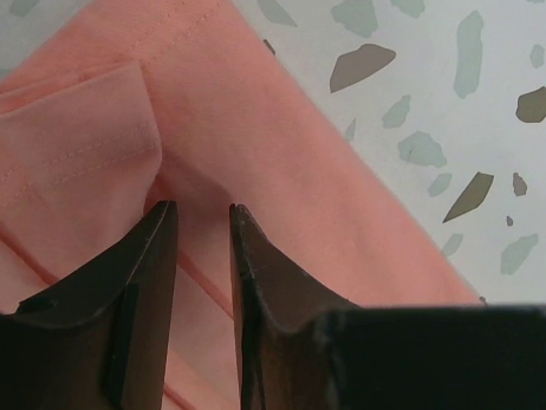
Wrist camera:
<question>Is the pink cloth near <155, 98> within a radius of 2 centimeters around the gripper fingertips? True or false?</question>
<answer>false</answer>
